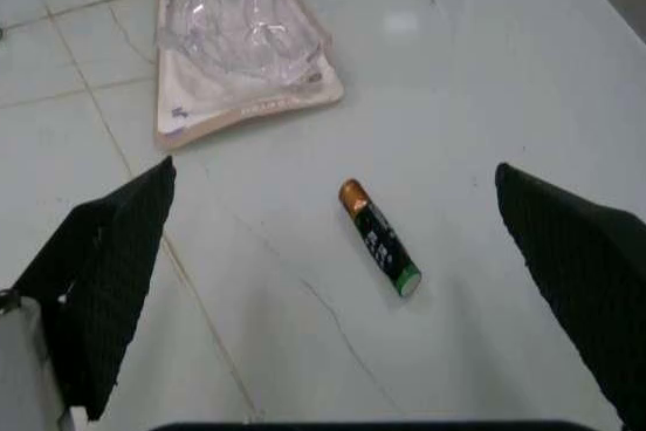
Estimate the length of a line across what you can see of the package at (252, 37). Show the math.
Actual span ≈ 10.3 cm
Opposite edges: (156, 66), (315, 19)
Span in the image = sqrt((315 - 156)^2 + (66 - 19)^2) = 166 px
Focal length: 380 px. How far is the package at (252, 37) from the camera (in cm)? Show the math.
Distance = focal length * actual span / span in the image = 380 * 10.3 / 166 = 23.6 cm
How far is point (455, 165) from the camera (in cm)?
15.6
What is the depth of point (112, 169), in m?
0.177
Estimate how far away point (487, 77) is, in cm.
19.0
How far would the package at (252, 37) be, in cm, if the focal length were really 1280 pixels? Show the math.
Distance = focal length * actual span / span in the image = 1280 * 10.3 / 166 = 79.4 cm
